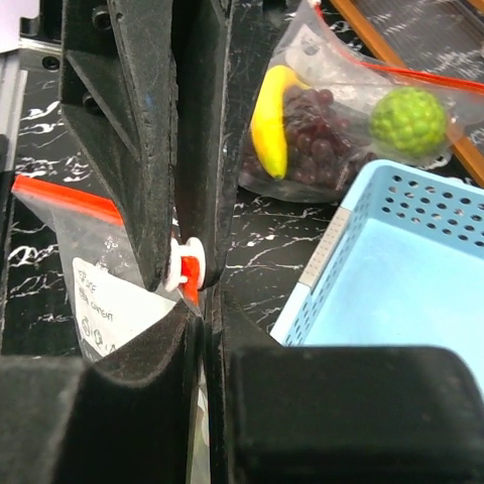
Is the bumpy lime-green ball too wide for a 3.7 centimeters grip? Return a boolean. true
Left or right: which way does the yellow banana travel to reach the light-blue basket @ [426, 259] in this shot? right
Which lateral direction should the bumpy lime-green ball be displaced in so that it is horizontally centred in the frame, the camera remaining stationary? left
